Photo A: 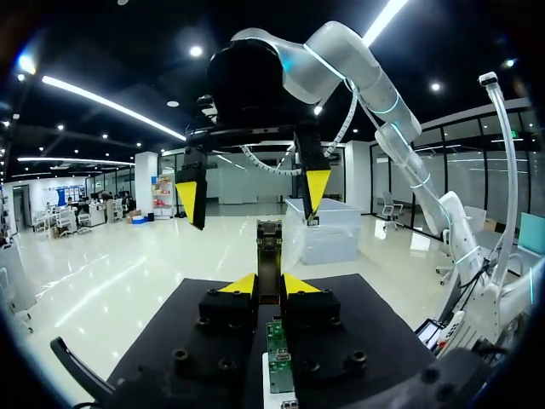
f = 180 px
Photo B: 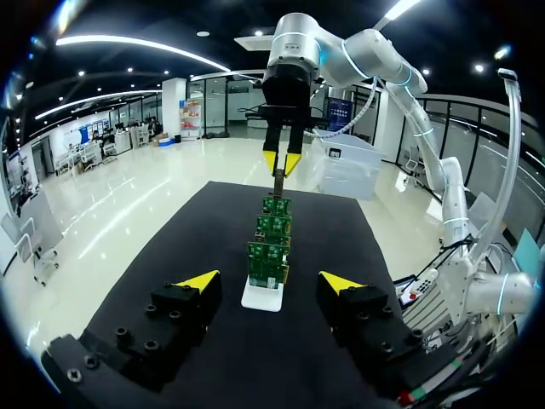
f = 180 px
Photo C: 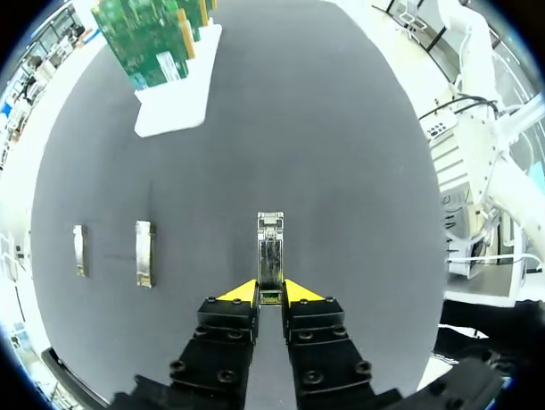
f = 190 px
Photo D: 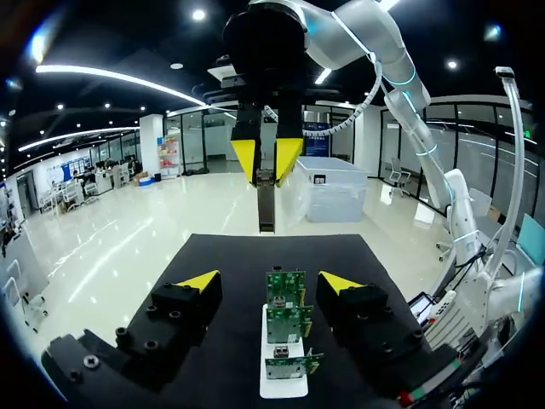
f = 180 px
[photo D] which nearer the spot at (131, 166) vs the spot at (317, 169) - the spot at (317, 169)
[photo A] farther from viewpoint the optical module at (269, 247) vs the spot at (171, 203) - the spot at (171, 203)
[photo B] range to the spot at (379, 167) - 2.15m
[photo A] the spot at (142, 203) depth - 4.78m
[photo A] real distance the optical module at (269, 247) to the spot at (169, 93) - 3.52m
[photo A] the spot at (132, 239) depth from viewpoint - 3.18m
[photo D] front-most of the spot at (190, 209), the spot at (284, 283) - the spot at (284, 283)
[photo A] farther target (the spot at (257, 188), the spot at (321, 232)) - the spot at (257, 188)
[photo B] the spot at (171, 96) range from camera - 4.33m
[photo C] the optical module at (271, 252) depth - 0.12m
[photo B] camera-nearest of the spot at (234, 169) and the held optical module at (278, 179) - the held optical module at (278, 179)
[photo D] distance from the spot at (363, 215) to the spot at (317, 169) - 1.13m
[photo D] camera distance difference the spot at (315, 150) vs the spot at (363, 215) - 2.25m
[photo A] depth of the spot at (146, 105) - 2.40m
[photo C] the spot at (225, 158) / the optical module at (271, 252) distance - 0.09m
